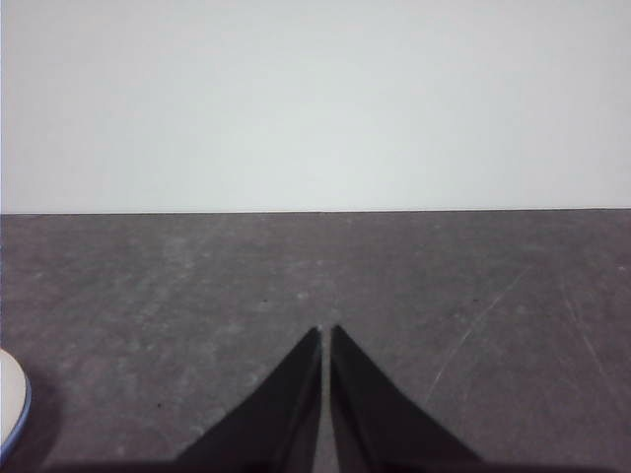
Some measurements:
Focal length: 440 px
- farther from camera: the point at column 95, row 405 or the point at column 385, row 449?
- the point at column 95, row 405
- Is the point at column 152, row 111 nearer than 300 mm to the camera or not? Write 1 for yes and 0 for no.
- 0
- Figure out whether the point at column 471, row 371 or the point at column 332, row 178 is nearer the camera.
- the point at column 471, row 371
